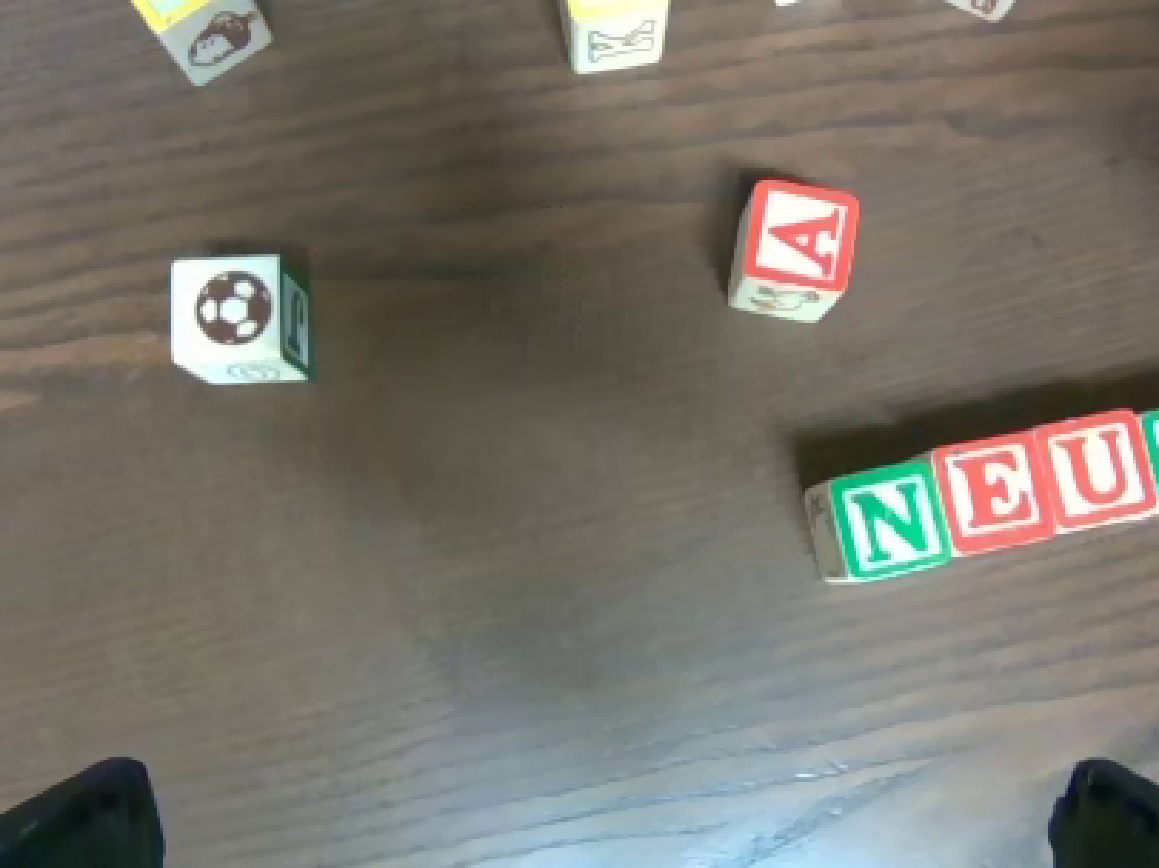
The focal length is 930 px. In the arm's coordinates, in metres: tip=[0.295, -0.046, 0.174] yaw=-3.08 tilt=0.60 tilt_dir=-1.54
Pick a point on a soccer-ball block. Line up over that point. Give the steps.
Soccer-ball block: pixel (241, 318)
Going straight down, the gripper lands at: (579, 689)
Offset right in the image ≈ -0.094 m
Offset up in the image ≈ 0.101 m
Image right, in the arm's axes = (cos(yaw), sin(yaw)) = (cos(-3.08), sin(-3.08)) = (-0.998, -0.062)
Image up, in the arm's axes = (-sin(yaw), cos(yaw)) = (0.062, -0.998)
Move = offset right * image right + offset up * image up = -0.094 * (-0.998, -0.062) + 0.101 * (0.062, -0.998) = (0.100, -0.095) m
New position = tip + move = (0.295, -0.046) + (0.100, -0.095) = (0.395, -0.141) m
Length of the move = sqrt(0.100^2 + (-0.095)^2) = 0.138 m
Already lined up (within 0.02 m)? 0.138 >= 0.02, so no
